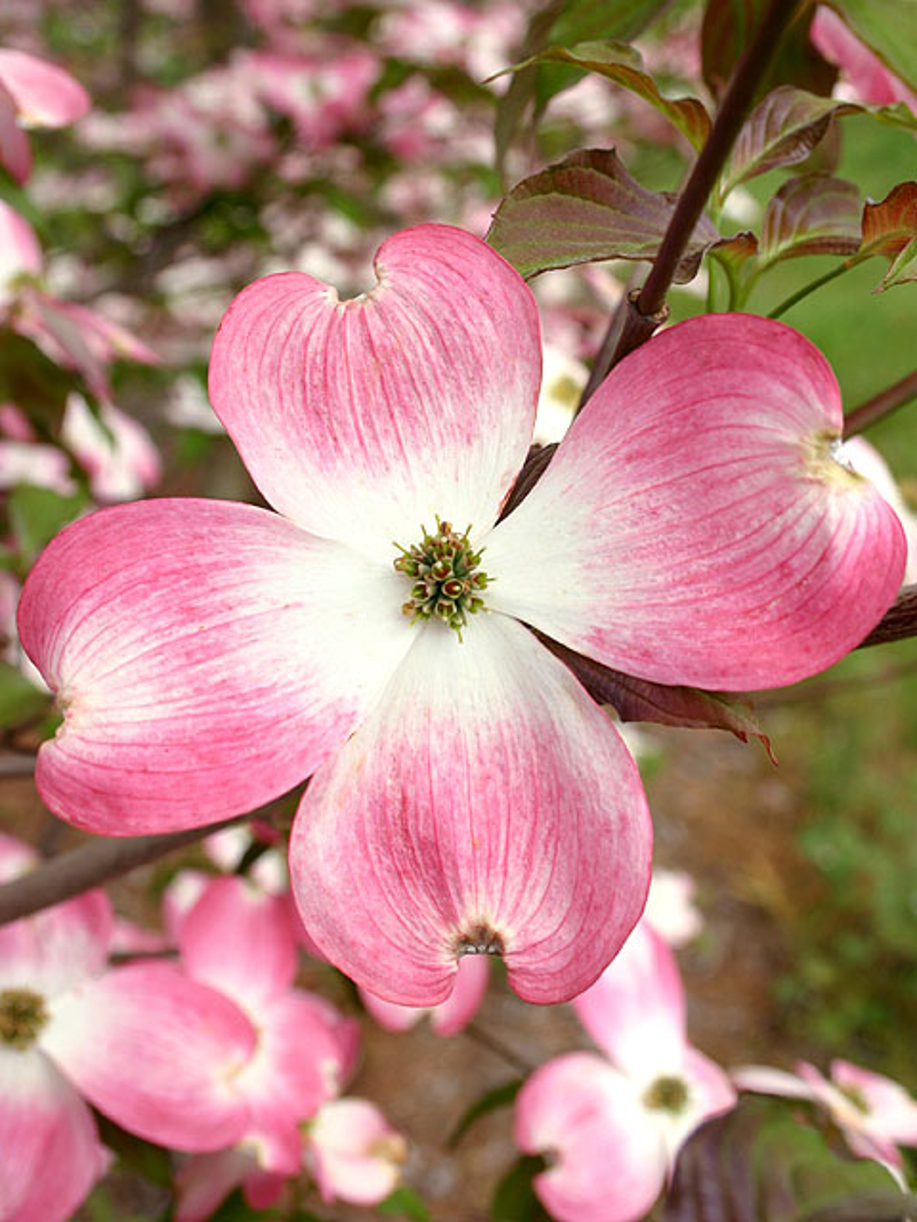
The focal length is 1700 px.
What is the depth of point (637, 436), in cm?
17.4
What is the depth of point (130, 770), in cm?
17.0
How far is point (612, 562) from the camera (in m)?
0.18
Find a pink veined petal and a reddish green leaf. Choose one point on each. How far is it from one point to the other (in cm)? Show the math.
Pink veined petal: at (703, 516), depth: about 17.2 cm
Reddish green leaf: at (660, 699), depth: about 17.5 cm
Gap in the image plane: about 1.9 cm
Depth gap = 17.5 - 17.2 = 0.3 cm
Total distance = sqrt(gap in the image plane^2 + depth gap^2) = sqrt(1.9^2 + 0.3^2) = 1.9 cm
